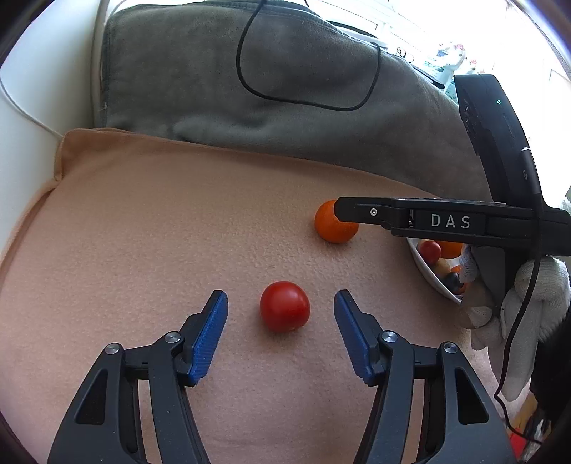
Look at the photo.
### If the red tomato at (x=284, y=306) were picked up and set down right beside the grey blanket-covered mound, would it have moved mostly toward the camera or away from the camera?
away from the camera

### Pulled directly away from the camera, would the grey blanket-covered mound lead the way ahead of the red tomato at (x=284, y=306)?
yes

